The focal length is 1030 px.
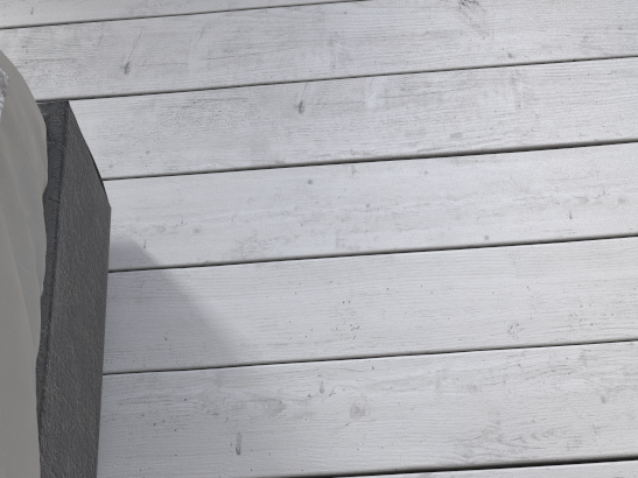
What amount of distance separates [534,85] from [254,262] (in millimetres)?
566

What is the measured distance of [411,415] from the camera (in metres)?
1.46

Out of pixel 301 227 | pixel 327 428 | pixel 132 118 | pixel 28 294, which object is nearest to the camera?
pixel 28 294

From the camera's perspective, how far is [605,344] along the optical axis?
1507 mm

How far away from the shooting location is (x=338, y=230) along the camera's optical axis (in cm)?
162

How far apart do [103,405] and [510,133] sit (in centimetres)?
78

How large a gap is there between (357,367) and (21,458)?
62cm

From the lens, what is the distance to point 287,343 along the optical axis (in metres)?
1.53

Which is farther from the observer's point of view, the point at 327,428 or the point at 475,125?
the point at 475,125

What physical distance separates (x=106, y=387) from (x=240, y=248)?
0.30 m

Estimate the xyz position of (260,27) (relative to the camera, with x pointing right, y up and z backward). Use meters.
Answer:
(-0.10, 0.38, -1.84)

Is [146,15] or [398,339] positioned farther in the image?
[146,15]

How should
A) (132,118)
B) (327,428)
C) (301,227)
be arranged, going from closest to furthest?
(327,428) < (301,227) < (132,118)

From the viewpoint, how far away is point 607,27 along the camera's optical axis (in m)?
1.81

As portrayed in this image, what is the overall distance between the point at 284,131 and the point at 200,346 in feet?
1.34

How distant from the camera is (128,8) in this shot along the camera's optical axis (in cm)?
188

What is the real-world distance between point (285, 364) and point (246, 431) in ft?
0.38

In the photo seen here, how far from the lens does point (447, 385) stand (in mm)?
1485

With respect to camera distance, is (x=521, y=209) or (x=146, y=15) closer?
(x=521, y=209)

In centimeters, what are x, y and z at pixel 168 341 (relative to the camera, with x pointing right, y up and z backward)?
(-22, -15, -154)

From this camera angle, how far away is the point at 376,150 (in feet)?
5.56

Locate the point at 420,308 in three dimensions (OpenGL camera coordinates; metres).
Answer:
(0.15, -0.10, -1.55)

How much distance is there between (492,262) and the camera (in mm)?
1583
